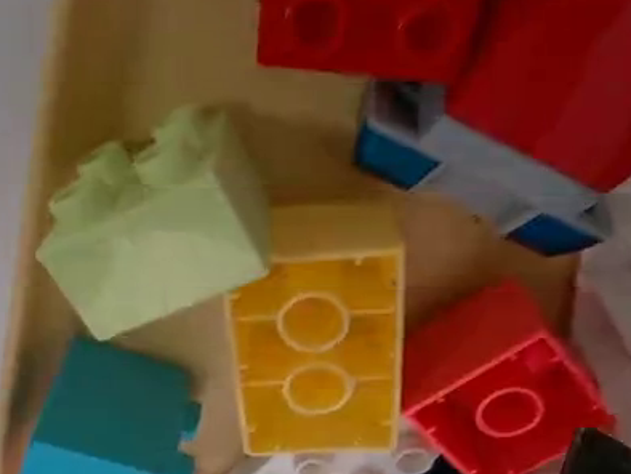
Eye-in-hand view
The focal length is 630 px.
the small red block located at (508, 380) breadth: 0.032 m
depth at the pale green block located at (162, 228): 0.097 m
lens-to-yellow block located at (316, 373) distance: 0.123 m
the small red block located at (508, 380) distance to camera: 0.121 m
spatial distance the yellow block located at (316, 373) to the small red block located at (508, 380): 0.037 m
